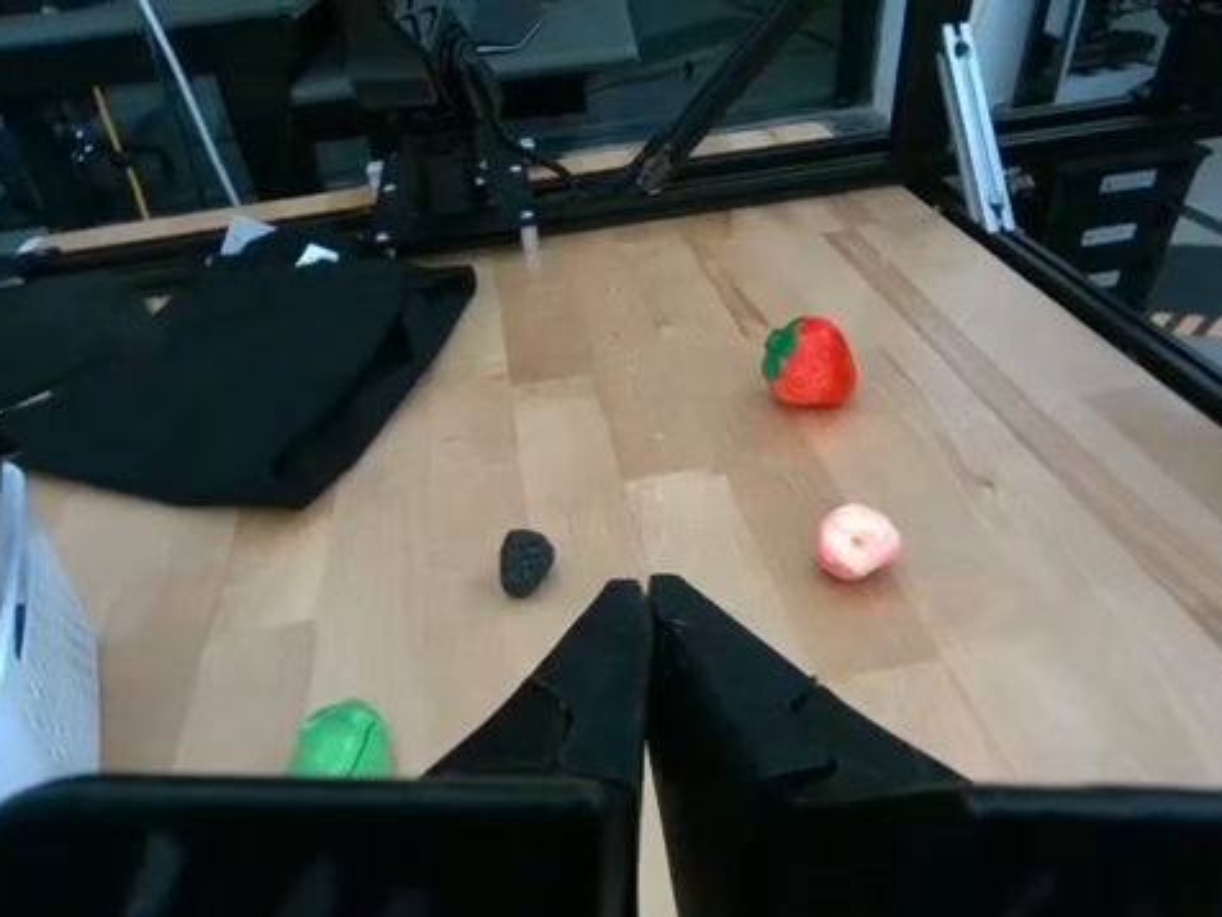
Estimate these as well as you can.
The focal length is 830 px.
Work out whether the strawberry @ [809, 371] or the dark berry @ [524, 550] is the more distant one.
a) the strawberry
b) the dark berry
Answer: a) the strawberry
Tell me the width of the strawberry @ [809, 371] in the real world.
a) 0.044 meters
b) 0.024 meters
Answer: a) 0.044 meters
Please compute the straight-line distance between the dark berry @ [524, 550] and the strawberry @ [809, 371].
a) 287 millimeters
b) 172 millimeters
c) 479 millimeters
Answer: b) 172 millimeters
